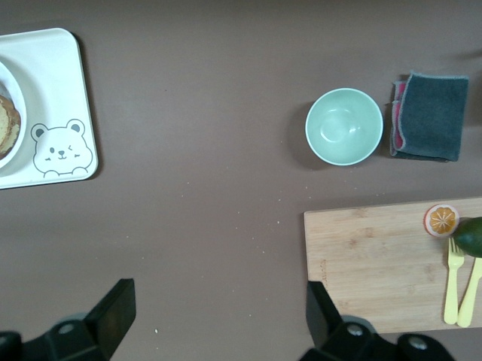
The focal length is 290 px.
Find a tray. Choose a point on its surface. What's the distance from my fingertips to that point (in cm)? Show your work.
Where the fingertips would meet: at (223, 287), depth: about 16.4 cm
Tray: at (57, 152), depth: about 53.7 cm
Ahead = object depth - fingertip depth = 53.7 - 16.4 = 37.3 cm
Right of the fingertips: about -33.4 cm
Down from the fingertips: about -11.5 cm
Distance = sqrt(ahead^2 + right^2 + down^2) = sqrt(37.3^2 + (-33.4)^2 + (-11.5)^2) = 51.4 cm
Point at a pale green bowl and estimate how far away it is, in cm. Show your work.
Pixel: (343, 129)
Opposite edges: (344, 88), (344, 165)
Size in pixels = 165 - 88 = 77 px
Physical size: about 12.1 cm
Depth = focal length * physical size / size in pixels = 290 * 12.1 / 77 = 45.6 cm
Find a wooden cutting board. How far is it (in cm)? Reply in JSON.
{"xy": [380, 267], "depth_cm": 51.8}
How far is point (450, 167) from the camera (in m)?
0.507
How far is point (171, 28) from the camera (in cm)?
50.6
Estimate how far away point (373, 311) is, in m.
0.528
